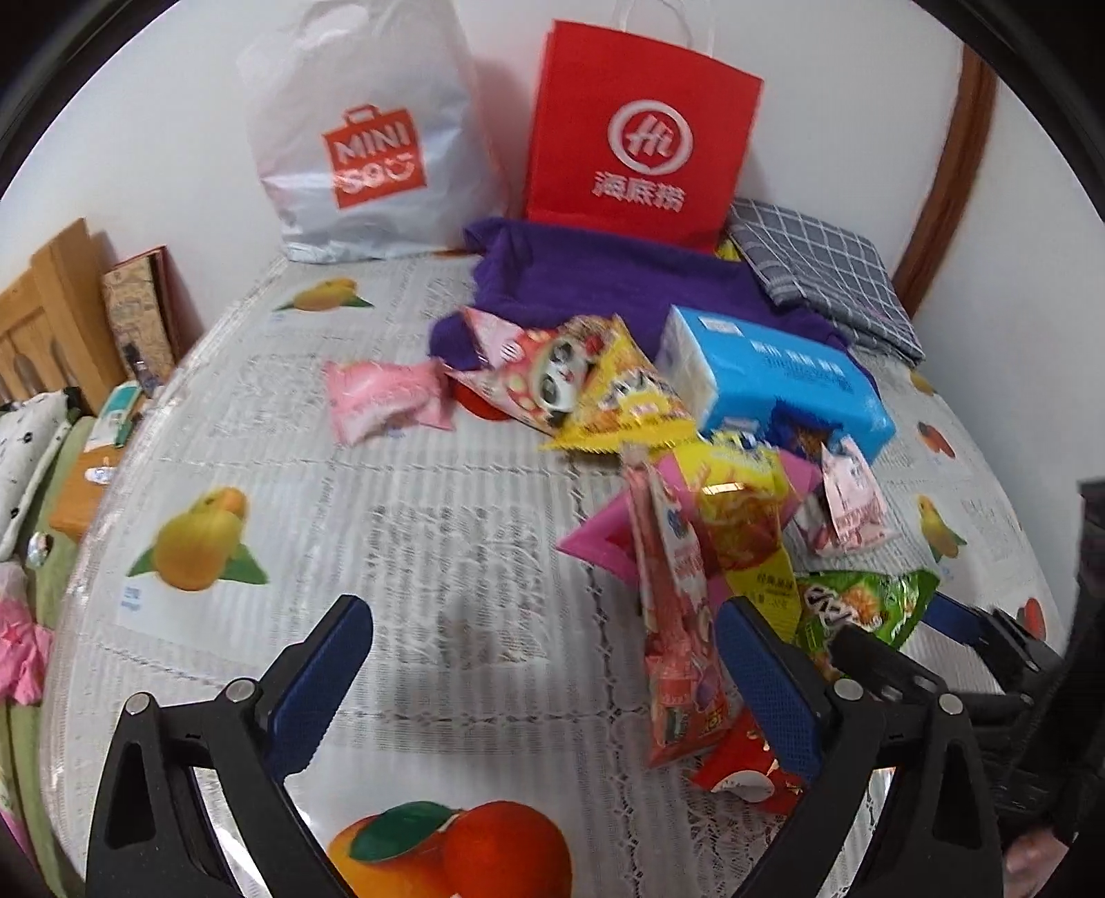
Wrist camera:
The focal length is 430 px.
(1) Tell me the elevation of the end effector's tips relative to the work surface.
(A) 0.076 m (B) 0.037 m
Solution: B
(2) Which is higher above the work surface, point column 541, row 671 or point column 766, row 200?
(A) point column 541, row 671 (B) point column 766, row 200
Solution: B
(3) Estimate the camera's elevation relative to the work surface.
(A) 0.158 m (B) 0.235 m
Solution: A
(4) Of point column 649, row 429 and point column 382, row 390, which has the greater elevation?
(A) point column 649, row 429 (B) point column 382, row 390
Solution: A
